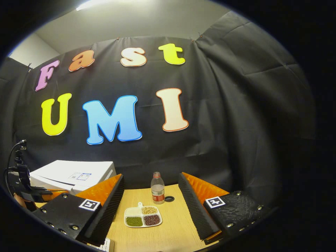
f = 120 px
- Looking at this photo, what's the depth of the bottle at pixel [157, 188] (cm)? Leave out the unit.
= 41.7
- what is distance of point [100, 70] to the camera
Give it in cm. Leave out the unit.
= 57.1
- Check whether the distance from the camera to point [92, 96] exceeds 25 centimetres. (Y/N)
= Y
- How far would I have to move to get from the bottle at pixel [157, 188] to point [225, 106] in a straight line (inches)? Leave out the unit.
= 26.5
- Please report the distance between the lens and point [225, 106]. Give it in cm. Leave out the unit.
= 68.2
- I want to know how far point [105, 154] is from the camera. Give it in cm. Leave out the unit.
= 56.6
